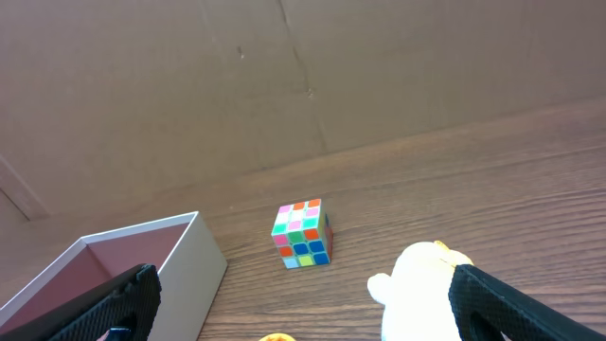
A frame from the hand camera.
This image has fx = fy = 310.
**Question:** Which lies at the greater depth: the spot at column 554, row 162 or the spot at column 348, row 106?
**Answer:** The spot at column 348, row 106

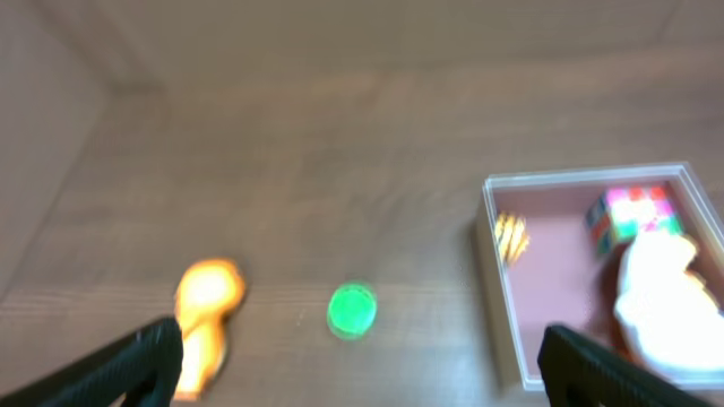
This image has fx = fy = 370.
**Question:** Which lies at the greater depth: the spot at column 35, row 32 or the spot at column 571, row 185?
**Answer:** The spot at column 35, row 32

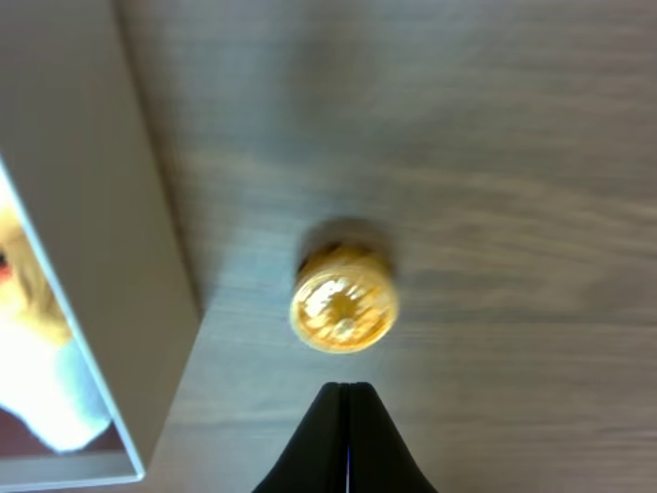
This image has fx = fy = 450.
**Question:** Which lies at the greater depth: the spot at column 19, row 178 or the spot at column 578, row 212?
**Answer:** The spot at column 578, row 212

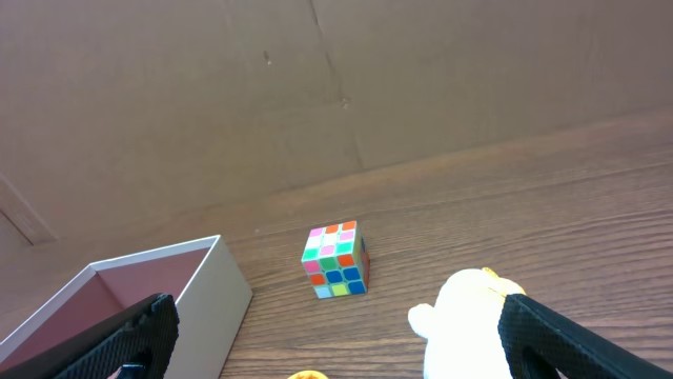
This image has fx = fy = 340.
**Question:** Which lies at the greater depth: the spot at column 422, row 287 or the spot at column 539, row 84?
**Answer:** The spot at column 539, row 84

